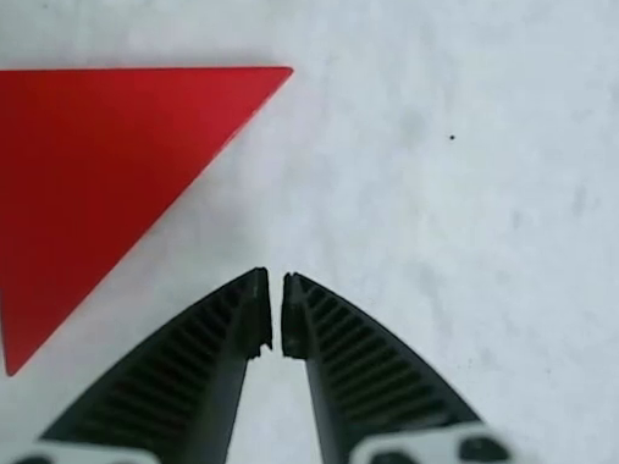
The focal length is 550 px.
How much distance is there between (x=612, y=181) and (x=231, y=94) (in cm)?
10.7

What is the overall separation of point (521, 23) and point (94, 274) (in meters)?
0.124

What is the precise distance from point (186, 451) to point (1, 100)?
0.087 meters

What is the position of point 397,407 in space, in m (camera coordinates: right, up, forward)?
(0.014, -0.027, 0.087)

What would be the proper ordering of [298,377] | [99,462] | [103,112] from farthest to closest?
[298,377] > [103,112] > [99,462]

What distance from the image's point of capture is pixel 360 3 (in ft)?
0.443

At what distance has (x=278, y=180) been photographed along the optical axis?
13.9 centimetres

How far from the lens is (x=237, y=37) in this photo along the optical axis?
0.432 ft

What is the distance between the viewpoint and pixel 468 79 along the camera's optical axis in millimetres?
143

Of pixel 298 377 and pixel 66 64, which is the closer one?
pixel 66 64

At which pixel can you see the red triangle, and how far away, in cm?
[72,176], 12.5 cm

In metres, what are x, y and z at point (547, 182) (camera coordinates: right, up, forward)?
(0.065, 0.014, 0.151)

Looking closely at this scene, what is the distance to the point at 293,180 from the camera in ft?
0.458

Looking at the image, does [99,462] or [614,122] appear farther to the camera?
[614,122]

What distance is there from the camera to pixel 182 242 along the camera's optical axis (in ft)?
0.451

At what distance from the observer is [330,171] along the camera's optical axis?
0.141m

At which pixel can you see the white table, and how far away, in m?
(486,98), 0.144 m

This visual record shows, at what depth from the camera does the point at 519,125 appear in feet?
0.482

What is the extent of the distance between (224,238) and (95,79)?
0.048 metres
